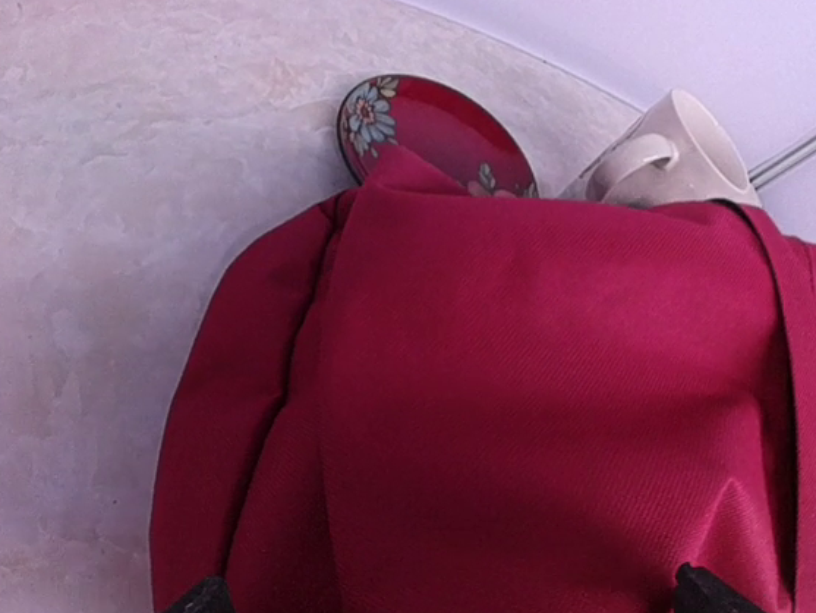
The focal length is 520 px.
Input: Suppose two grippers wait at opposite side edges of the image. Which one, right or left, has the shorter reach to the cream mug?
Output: right
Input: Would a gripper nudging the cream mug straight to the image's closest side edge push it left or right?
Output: right
